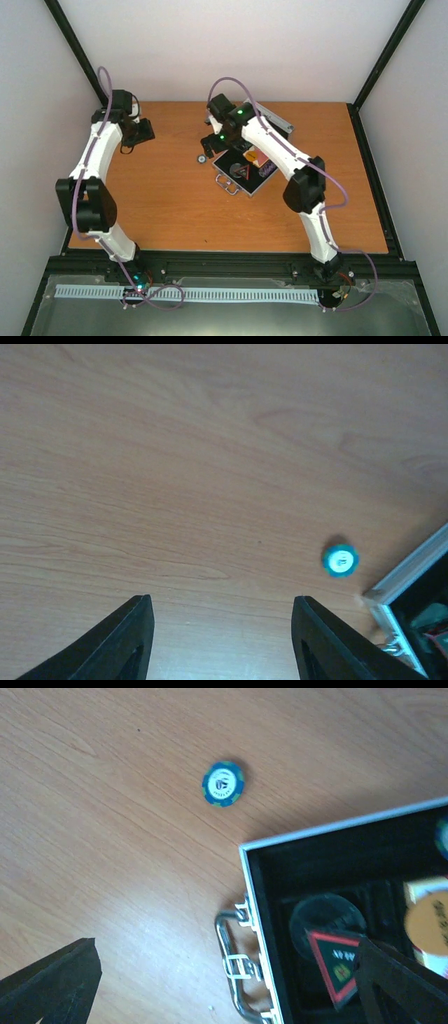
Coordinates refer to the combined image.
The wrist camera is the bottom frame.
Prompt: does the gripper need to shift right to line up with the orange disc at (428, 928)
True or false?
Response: True.

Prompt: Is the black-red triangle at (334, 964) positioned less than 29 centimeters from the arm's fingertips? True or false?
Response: True.

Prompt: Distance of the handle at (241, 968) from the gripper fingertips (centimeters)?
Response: About 15.7 centimeters.

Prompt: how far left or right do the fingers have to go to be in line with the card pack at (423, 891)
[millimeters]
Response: Right: 145 millimeters.

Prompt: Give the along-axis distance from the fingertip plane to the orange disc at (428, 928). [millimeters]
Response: About 89 millimeters.

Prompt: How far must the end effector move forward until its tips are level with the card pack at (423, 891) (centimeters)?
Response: About 10.2 centimeters.

